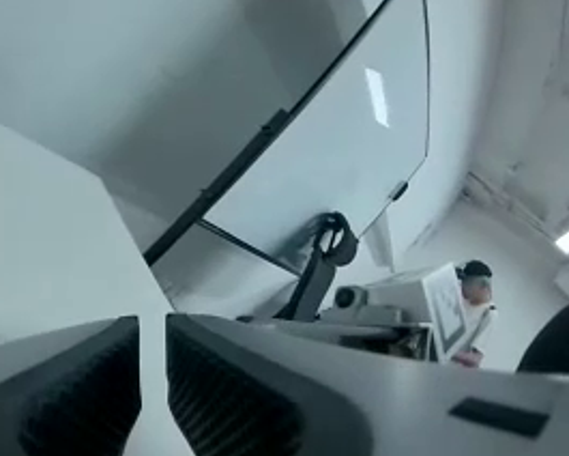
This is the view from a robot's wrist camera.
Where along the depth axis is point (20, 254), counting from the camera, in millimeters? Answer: 261 millimeters
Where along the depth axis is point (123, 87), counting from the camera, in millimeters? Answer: 665 millimeters
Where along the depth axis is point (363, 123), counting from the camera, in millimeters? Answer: 1018 millimeters
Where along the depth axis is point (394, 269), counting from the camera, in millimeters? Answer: 4681 millimeters
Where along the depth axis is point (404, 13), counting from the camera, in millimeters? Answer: 811 millimeters
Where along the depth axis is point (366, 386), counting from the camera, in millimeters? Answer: 69 millimeters
